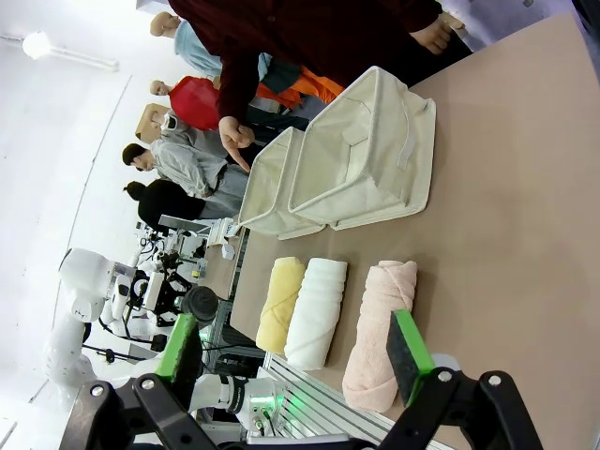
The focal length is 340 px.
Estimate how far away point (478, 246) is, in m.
0.403
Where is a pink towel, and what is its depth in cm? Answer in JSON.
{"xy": [369, 386], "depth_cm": 41.1}
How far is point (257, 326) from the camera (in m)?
0.984
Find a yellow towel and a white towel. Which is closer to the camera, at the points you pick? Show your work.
Yellow towel: pixel (286, 274), depth ≈ 76.9 cm
White towel: pixel (315, 316), depth ≈ 60.1 cm
Depths: 60.1 < 76.9
Closer: white towel
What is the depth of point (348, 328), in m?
0.605
